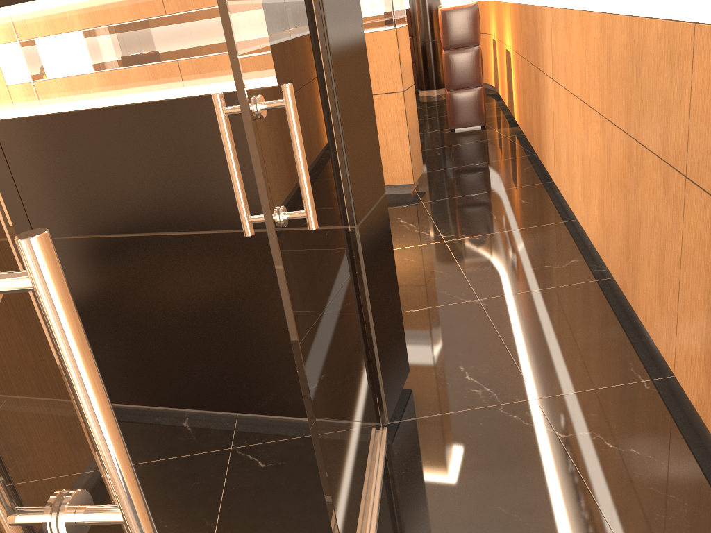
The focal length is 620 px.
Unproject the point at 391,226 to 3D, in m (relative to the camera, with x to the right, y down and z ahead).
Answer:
(0.29, -0.32, 4.97)

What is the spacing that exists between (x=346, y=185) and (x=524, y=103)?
498cm

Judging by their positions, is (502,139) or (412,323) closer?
(412,323)

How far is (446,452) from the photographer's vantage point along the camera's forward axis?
2428mm

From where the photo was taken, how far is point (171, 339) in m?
2.73

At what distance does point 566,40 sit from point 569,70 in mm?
207

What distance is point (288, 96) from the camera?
1259 mm

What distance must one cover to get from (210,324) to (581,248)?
100 inches

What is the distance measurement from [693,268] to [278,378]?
5.45ft

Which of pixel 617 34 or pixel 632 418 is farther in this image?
pixel 617 34

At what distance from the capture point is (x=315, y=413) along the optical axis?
4.97ft

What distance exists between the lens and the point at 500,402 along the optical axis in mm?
2669

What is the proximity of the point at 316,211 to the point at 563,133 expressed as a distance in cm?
328

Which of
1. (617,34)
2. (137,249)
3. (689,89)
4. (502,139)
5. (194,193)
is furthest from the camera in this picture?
(502,139)

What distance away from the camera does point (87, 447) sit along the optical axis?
2.03 feet

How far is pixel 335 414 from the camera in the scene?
1.73 metres

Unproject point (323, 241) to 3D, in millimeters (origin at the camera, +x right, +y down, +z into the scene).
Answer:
(-93, -71, 1772)

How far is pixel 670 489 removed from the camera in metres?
2.10

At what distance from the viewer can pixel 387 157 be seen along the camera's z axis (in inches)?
221

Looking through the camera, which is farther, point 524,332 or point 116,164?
point 524,332

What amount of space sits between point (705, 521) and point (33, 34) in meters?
2.88

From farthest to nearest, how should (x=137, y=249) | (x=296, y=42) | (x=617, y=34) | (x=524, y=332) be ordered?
(x=524, y=332), (x=617, y=34), (x=137, y=249), (x=296, y=42)

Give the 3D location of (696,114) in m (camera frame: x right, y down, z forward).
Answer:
(1.13, -0.50, 2.04)
